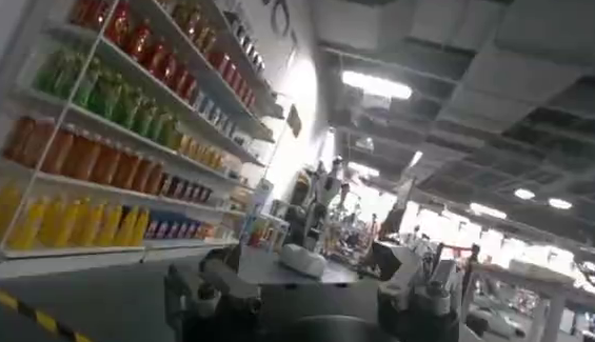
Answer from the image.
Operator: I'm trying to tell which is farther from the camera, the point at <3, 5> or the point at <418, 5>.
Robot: the point at <418, 5>
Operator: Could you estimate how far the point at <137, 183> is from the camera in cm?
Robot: 209 cm
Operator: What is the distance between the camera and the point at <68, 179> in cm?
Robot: 153 cm
